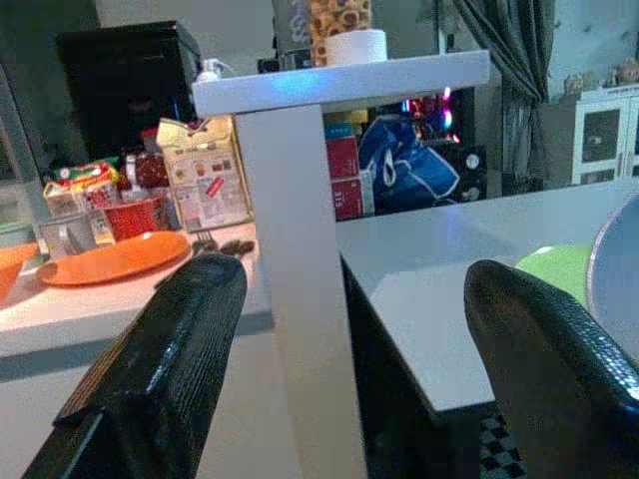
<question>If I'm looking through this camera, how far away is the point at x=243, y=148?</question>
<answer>0.412 m</answer>
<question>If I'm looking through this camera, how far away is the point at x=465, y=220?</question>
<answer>0.891 m</answer>
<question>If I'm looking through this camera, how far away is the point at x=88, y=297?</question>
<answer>0.514 m</answer>
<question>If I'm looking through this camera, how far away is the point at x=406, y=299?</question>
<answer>0.558 m</answer>
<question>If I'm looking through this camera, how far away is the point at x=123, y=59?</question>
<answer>0.898 m</answer>
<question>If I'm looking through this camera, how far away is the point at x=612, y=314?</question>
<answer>0.212 m</answer>
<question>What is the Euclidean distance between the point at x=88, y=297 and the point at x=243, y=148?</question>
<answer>0.294 m</answer>
